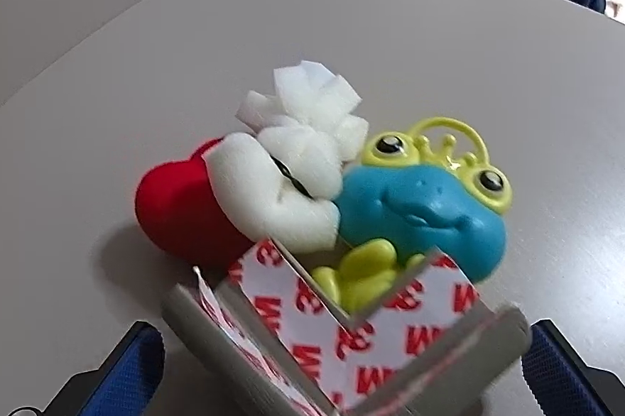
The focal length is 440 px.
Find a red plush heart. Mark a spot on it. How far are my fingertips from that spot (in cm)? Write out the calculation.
Where the fingertips would meet: at (344, 328), depth ≈ 13.1 cm
Red plush heart: at (179, 212), depth ≈ 12.0 cm
Forward = object depth - fingertip depth = 12.0 - 13.1 = -1.1 cm
Right of the fingertips ≈ -4.8 cm
Down from the fingertips ≈ -3.5 cm
Straight-line distance = √(forward² + right² + down²) = √((-1.1)² + (-4.8)² + (-3.5)²) = 6.0 cm
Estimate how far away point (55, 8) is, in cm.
20.0
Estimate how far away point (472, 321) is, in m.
0.10
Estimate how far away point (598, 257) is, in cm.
14.7
